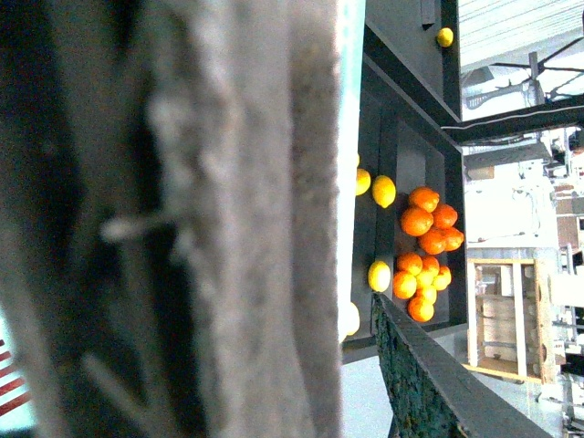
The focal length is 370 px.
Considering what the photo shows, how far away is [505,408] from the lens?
60 mm

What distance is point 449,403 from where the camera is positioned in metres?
0.060

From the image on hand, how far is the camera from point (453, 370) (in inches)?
2.71

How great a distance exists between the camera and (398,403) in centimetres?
8.0

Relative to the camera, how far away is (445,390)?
6.4cm

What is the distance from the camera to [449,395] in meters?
0.062

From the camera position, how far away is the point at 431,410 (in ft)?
0.216

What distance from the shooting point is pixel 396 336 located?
82mm
